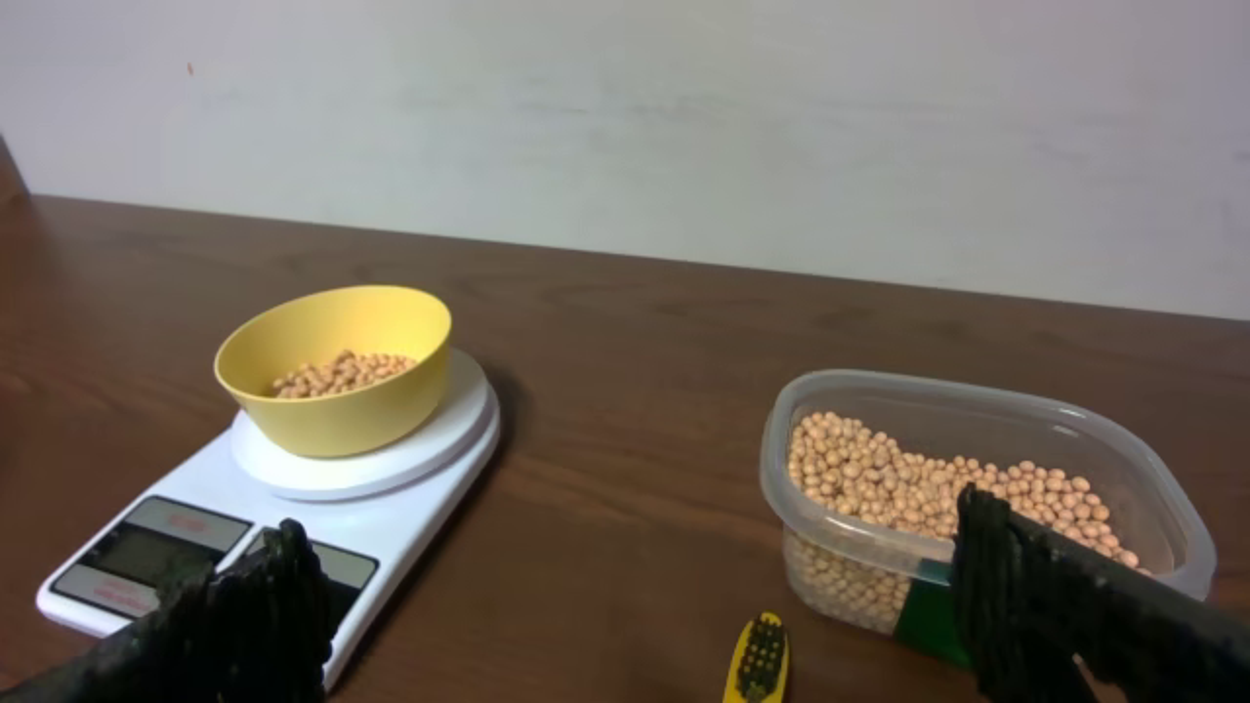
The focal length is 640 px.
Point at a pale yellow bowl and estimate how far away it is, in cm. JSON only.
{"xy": [366, 319], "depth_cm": 38.6}
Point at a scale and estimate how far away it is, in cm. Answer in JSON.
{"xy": [372, 500], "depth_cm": 31.7}
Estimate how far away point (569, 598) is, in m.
0.296
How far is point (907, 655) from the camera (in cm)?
27.0
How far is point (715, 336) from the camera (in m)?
0.508
